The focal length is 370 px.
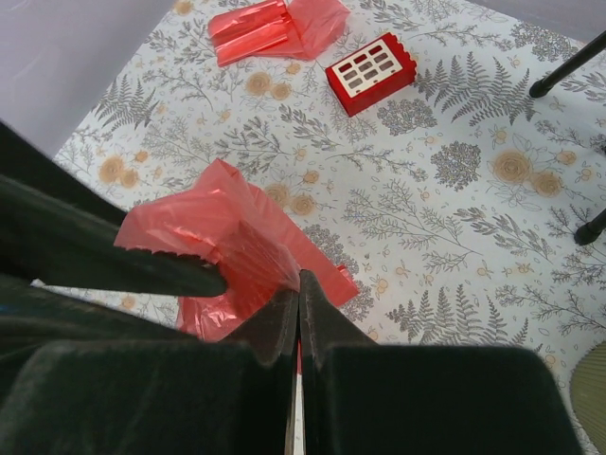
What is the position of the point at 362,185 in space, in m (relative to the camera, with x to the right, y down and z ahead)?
(0.074, -0.058, 0.469)

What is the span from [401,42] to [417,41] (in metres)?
0.020

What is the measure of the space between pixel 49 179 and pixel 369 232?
38.2 cm

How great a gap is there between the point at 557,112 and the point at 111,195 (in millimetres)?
613

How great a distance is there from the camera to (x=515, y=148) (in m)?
0.432

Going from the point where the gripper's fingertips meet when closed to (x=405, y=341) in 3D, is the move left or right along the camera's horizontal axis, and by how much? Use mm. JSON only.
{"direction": "right", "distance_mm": 115}

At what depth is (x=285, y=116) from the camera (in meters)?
0.522

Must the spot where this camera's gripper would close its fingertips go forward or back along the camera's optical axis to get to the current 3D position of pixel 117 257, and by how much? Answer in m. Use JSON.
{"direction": "back", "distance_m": 0.043}

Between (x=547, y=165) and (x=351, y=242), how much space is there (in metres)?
0.239

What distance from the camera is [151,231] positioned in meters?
0.108

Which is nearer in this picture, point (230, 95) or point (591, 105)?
point (591, 105)

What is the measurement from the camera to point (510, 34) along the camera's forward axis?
46.8 centimetres

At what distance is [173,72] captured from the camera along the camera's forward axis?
596mm

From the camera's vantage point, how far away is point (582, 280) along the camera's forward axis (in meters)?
0.383

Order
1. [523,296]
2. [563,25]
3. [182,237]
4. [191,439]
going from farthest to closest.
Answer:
[563,25], [523,296], [182,237], [191,439]

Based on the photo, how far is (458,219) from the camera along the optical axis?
42.9 centimetres

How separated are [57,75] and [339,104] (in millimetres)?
470

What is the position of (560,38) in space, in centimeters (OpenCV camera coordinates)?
(31.4, -23.6, 45.1)

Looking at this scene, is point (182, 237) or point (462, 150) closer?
point (182, 237)

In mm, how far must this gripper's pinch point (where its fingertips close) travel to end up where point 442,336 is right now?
312

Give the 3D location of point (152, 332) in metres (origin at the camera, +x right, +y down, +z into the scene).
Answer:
(-0.039, 0.026, 0.096)

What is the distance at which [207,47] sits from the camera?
58.9 centimetres

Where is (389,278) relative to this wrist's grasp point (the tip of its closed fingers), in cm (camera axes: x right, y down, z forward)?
(10.2, 3.5, 28.3)

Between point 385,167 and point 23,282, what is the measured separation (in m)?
0.426

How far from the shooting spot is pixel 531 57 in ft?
1.488

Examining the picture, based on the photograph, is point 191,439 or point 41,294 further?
point 41,294

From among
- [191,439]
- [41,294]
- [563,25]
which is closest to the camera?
[191,439]
